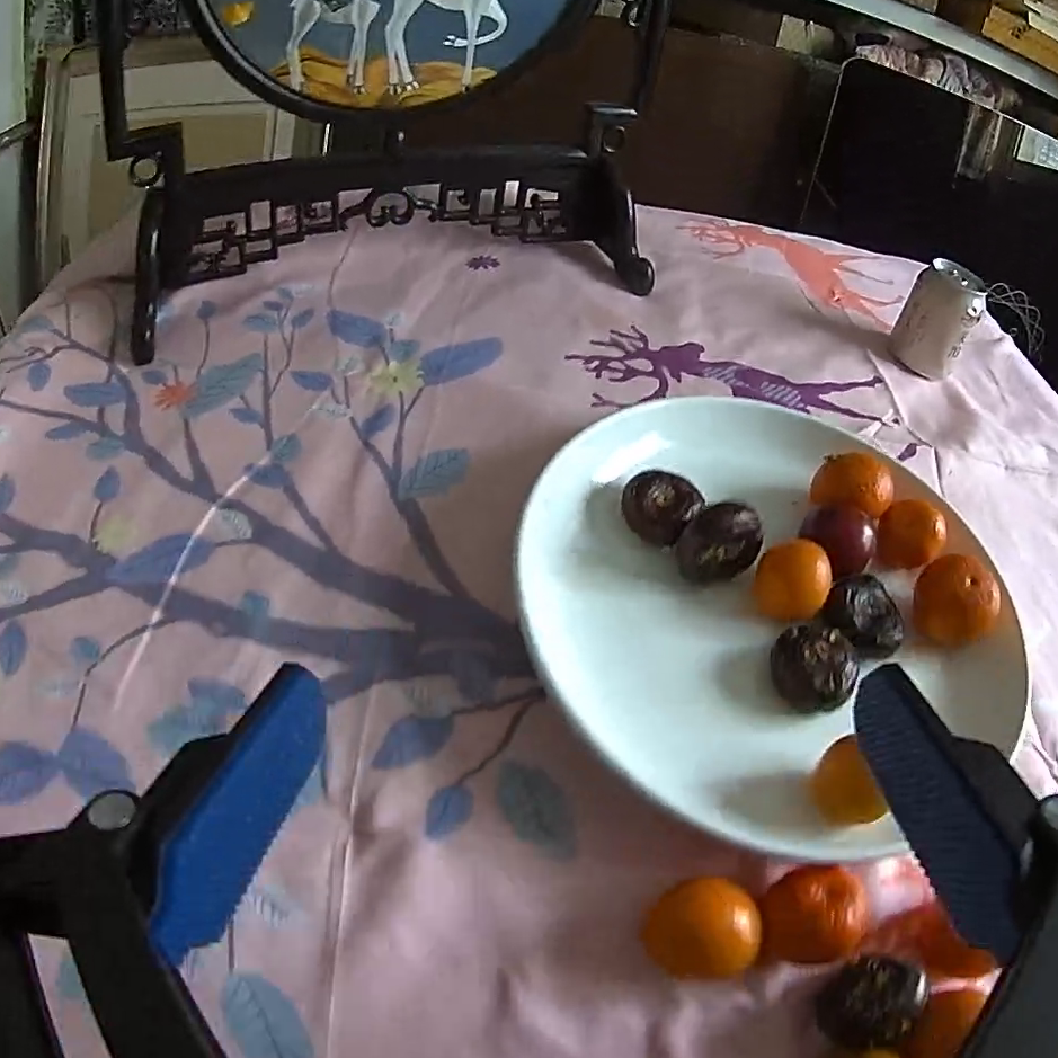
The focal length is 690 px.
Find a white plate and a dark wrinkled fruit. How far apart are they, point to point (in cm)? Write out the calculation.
White plate: pixel (652, 663), depth: about 28.3 cm
Dark wrinkled fruit: pixel (658, 505), depth: about 32.4 cm
Offset in the image plane: about 6.5 cm
Depth offset = 32.4 - 28.3 = 4.1 cm
Distance = sqrt(offset in the image plane^2 + depth offset^2) = sqrt(6.5^2 + 4.1^2) = 7.7 cm
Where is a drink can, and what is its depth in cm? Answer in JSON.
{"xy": [947, 301], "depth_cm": 48.6}
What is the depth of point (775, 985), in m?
0.19
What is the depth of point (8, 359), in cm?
33.5
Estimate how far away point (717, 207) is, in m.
1.17
